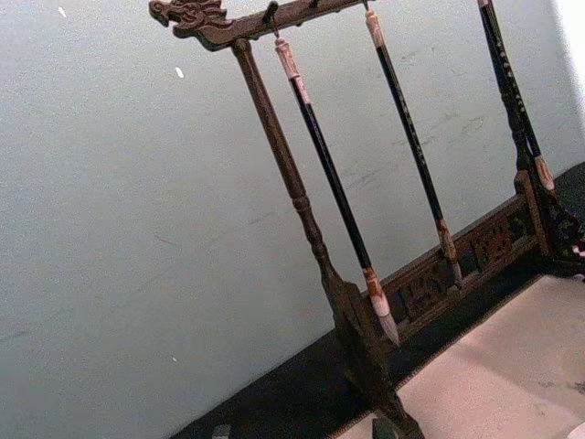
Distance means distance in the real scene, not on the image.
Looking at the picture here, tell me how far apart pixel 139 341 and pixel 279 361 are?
0.171m

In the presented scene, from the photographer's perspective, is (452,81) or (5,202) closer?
(5,202)

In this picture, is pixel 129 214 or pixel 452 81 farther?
pixel 452 81

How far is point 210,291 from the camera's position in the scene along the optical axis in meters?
0.415

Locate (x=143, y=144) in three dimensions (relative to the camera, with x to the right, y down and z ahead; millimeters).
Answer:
(-154, -71, 366)

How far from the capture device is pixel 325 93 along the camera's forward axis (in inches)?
16.72

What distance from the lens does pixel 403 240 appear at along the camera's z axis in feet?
1.621

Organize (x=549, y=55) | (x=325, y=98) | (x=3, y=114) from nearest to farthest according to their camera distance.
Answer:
(x=3, y=114)
(x=325, y=98)
(x=549, y=55)

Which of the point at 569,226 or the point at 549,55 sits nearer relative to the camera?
the point at 569,226

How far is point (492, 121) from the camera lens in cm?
51.6

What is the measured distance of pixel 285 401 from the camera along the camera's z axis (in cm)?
35.0

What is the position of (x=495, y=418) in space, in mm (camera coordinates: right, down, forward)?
(151, 153, 267)

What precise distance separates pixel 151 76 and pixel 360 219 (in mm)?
292

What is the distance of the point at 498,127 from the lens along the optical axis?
1.712 ft

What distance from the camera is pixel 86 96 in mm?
342

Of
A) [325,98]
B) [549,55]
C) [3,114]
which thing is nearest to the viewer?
[3,114]

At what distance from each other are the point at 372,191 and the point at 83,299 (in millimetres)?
354

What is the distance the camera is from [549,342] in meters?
0.305

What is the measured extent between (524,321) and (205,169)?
34.8cm

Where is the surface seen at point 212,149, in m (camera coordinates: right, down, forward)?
(-0.088, -0.070, 0.391)

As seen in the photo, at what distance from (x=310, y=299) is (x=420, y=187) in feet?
0.700

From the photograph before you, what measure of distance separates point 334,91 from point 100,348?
0.389 m

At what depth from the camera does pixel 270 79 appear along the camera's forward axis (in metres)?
0.400
